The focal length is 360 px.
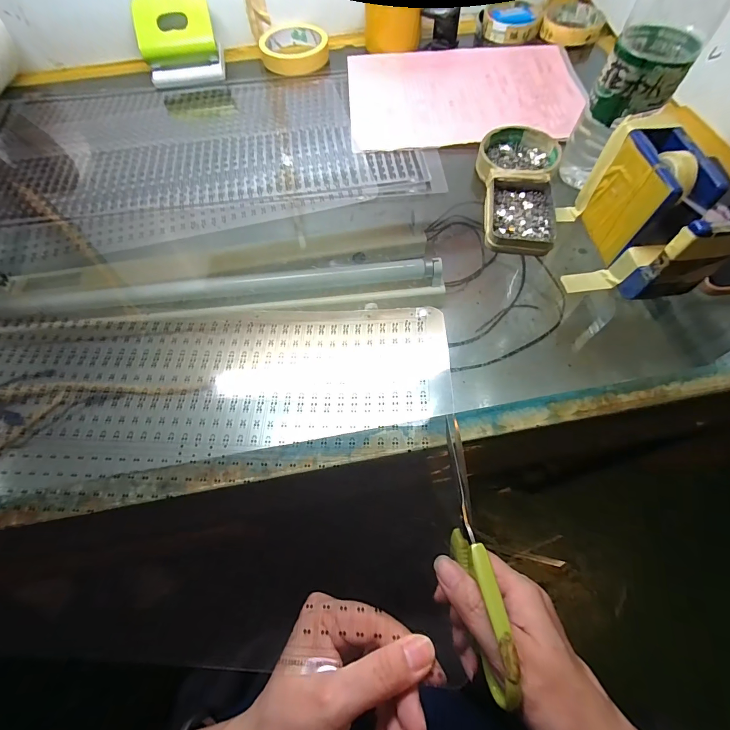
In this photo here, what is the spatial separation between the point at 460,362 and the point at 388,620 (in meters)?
0.334

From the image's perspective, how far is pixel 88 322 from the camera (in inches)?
20.14

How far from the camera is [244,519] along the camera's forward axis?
509mm

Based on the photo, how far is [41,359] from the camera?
0.498 metres

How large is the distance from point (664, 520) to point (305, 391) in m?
1.112

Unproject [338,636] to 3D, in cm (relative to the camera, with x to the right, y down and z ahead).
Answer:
(-1.6, 16.0, 20.4)

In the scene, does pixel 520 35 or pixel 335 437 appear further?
pixel 520 35

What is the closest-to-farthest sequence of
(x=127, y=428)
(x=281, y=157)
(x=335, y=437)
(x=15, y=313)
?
(x=335, y=437), (x=127, y=428), (x=281, y=157), (x=15, y=313)

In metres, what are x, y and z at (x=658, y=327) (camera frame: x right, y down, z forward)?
(0.407, -0.051, 0.502)

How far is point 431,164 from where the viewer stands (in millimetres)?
409

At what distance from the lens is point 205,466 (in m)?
0.254

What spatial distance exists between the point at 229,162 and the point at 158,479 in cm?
35.6

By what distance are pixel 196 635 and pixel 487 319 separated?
58.8 centimetres

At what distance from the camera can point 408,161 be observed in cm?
41.3

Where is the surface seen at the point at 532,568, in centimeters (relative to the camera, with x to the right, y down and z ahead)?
(42.4, 52.1, 89.3)

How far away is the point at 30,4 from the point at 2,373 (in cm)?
47.5

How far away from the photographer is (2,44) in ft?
1.485

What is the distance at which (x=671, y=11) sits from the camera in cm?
49.5

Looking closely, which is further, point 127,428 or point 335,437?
point 127,428

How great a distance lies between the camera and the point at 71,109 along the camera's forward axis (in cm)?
52.6

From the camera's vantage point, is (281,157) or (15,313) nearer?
(281,157)

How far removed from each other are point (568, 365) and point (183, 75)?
654 millimetres

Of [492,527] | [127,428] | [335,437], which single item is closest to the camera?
[335,437]
